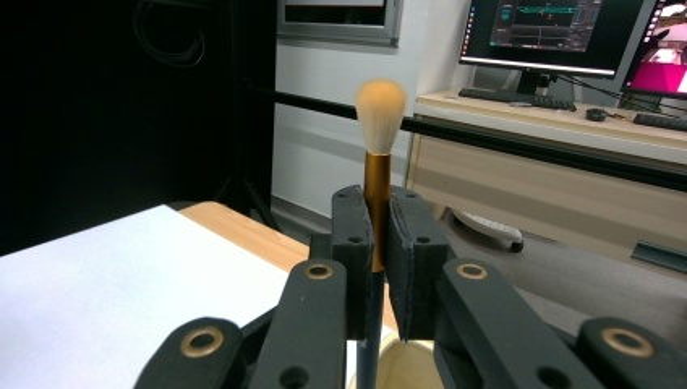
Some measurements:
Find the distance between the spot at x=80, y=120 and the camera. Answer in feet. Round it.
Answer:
4
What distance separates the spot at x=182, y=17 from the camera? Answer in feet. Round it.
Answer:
5
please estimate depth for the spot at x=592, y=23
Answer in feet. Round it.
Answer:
4
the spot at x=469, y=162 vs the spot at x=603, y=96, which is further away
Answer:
spot at x=603, y=96
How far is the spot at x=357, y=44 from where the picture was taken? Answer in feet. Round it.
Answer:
5
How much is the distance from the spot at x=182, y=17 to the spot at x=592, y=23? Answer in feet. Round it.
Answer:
5
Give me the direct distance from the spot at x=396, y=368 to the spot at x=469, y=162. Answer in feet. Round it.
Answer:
4
